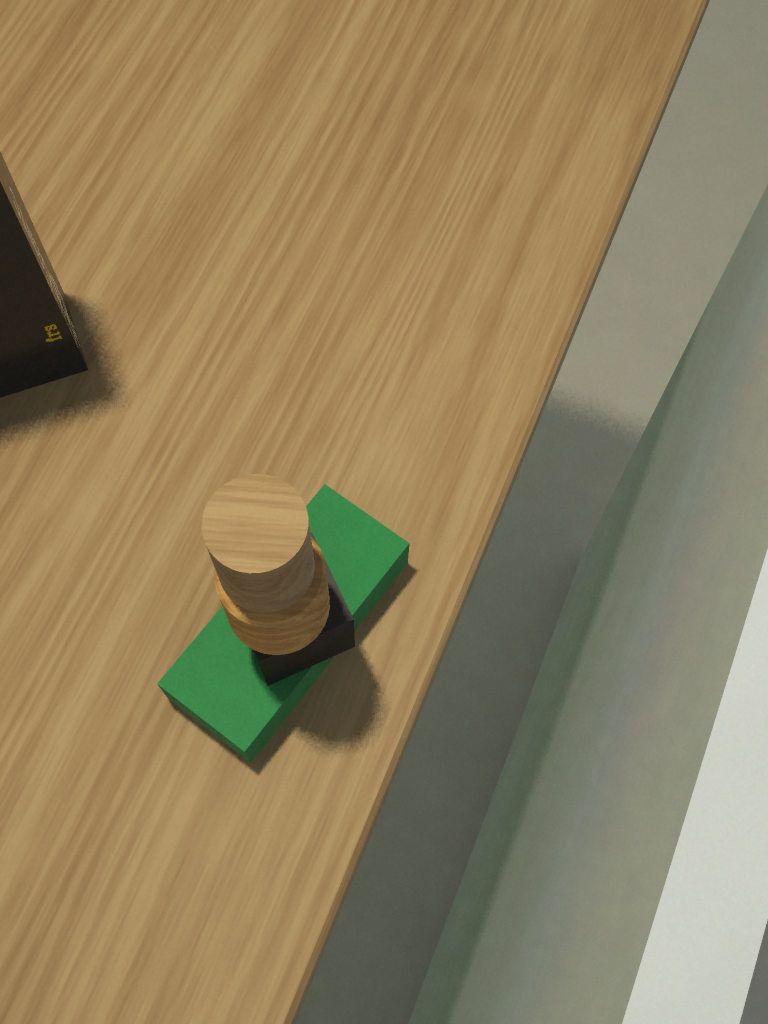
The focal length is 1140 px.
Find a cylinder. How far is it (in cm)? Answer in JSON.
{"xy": [259, 542], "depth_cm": 28.1}
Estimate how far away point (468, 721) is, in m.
1.133
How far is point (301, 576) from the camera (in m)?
0.297
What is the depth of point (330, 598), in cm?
34.2
